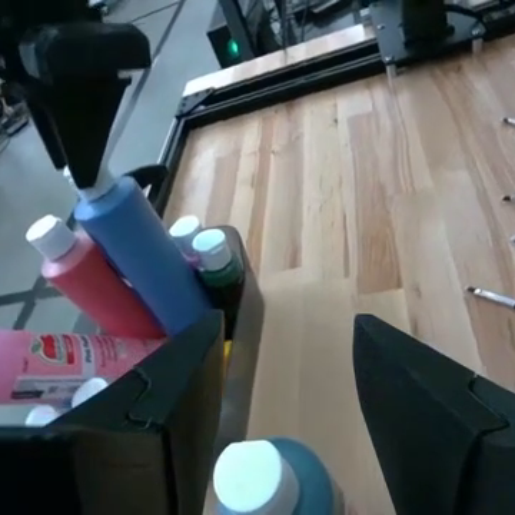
Tell me the move, in the camera's own directions (left/right, up/down, forward/back), that brings the silver ferrule @ 495,298 to where the pink bottle @ 22,366 is. Use centimetres. Count right and down and forward as positive. Answer in JSON.
Answer: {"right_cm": -33.4, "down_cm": 3.9, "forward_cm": -5.7}
On screen, must the silver ferrule @ 495,298 move down or up to reach the tall blue bottle @ 118,216? Answer in JSON.
Answer: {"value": "up"}
Will moving the gripper forward by 10 cm overshoot the tall blue bottle @ 118,216 at the fingertips? Answer in JSON.
Answer: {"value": false}
Looking at the image, is the tall blue bottle @ 118,216 to the left or to the right of the gripper's fingertips? Answer in JSON.
Answer: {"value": "left"}
